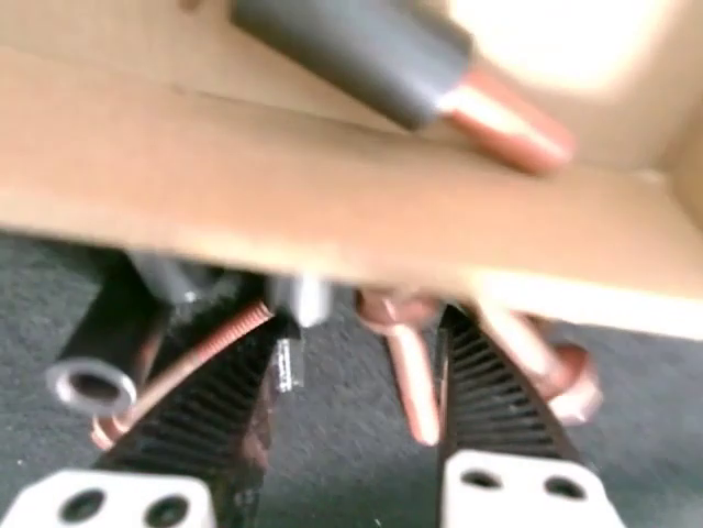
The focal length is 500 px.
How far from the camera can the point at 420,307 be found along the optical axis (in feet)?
0.368

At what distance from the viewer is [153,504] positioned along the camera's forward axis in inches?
2.79

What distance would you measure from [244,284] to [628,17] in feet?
0.302

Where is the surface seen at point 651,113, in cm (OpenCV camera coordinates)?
(5.5, -2.5, 8.8)

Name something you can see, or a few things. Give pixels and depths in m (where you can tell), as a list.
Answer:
- threaded bolt [210,347]
- copper bolt [412,385]: 0.129 m
- black sleeve [104,352]

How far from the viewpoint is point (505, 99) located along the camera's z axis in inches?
3.24

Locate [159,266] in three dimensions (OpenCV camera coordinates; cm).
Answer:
(-3.9, 0.2, 10.9)

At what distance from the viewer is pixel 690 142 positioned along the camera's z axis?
0.089m

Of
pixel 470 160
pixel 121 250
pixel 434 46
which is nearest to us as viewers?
pixel 434 46

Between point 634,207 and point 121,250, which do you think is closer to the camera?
point 634,207

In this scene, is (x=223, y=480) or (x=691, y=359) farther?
(x=691, y=359)

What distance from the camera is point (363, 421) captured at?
142 millimetres

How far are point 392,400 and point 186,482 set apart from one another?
0.072 metres

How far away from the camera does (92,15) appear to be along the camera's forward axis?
0.290ft

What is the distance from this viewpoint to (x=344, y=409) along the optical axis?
5.54 inches

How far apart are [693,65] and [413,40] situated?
49 millimetres

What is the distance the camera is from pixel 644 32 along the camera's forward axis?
8.1cm

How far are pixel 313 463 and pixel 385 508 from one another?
0.031m
